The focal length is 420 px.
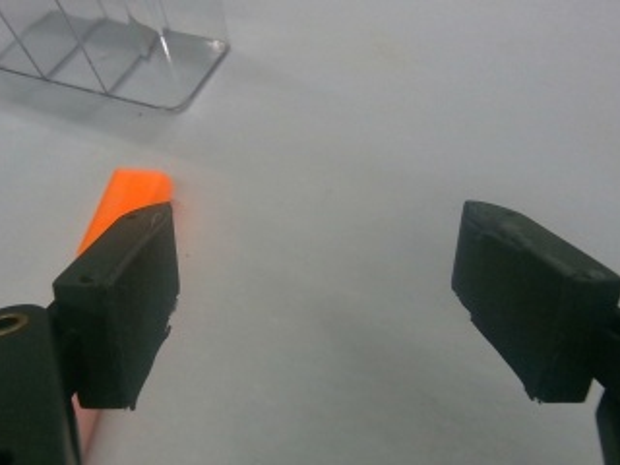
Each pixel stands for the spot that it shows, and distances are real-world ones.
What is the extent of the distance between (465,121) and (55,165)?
18.9 cm

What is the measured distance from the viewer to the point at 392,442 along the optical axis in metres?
0.127

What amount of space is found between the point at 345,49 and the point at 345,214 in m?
0.105

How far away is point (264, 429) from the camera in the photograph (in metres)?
0.129

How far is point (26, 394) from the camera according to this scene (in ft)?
0.167

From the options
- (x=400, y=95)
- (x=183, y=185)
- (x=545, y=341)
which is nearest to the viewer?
(x=545, y=341)

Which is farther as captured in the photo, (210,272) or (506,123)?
(506,123)

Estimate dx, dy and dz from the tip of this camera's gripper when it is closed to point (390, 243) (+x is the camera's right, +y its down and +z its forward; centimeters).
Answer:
(2.8, -0.2, 5.0)

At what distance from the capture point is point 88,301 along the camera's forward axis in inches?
2.60

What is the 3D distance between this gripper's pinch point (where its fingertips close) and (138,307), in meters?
0.050

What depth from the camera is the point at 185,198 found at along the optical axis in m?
0.176

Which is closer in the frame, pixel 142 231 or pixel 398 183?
pixel 142 231

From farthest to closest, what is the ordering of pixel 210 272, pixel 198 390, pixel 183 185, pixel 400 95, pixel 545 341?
pixel 400 95 → pixel 183 185 → pixel 210 272 → pixel 198 390 → pixel 545 341

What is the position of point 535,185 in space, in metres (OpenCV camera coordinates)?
(0.091, -0.019, 0.175)

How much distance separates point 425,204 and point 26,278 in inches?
6.29

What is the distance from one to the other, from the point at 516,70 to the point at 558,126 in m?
0.040

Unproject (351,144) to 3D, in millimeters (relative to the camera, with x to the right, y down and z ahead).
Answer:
(18, -39, 189)

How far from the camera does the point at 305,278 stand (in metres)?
0.156

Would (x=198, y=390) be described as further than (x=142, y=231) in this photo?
Yes

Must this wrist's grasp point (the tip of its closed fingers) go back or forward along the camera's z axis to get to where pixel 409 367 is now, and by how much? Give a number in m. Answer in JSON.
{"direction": "forward", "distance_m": 0.026}

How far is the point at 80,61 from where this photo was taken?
0.196 metres

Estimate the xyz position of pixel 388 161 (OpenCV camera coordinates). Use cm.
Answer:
(3.3, -3.0, 18.3)

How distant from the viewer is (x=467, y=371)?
0.138m

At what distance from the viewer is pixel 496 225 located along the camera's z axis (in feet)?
0.294

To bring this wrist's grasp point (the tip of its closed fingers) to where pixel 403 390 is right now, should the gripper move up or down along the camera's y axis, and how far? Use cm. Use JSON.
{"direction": "down", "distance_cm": 4.4}

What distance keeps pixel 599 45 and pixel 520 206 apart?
116 mm
